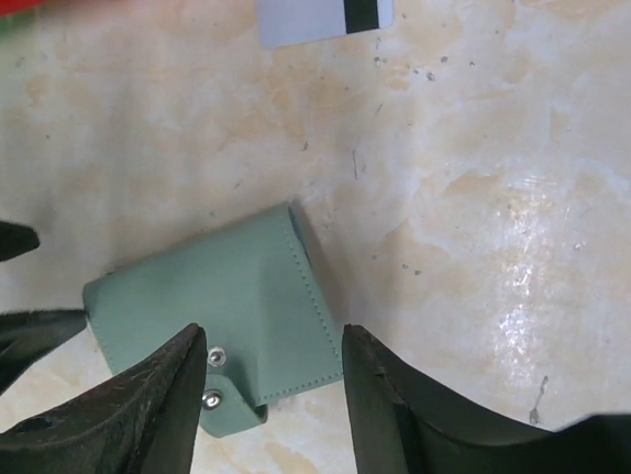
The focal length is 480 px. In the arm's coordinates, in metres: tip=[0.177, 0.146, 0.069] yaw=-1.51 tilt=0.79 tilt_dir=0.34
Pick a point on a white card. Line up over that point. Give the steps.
White card: at (296, 21)
Going straight down, the gripper lands at: (304, 308)
Offset right in the image: about -0.008 m
Offset up in the image: about 0.114 m
Image right, in the arm's axes = (cos(yaw), sin(yaw)) = (cos(-1.51), sin(-1.51)) = (0.061, -0.998)
Image up, in the arm's axes = (-sin(yaw), cos(yaw)) = (0.998, 0.061)
Move = offset right * image right + offset up * image up = -0.008 * (0.061, -0.998) + 0.114 * (0.998, 0.061) = (0.113, 0.015) m
Goal = tip + move = (0.177, 0.146) + (0.113, 0.015) = (0.290, 0.161) m
Length of the move = sqrt(0.113^2 + 0.015^2) = 0.114 m
Already lined up (within 0.02 m)? 0.114 >= 0.02, so no
